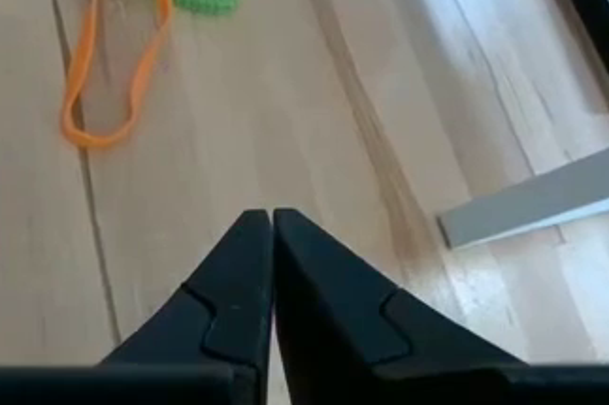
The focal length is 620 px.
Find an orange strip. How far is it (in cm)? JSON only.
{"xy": [83, 140], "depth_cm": 19.0}
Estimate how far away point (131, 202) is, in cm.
19.1
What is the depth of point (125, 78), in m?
0.21
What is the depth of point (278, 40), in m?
0.26
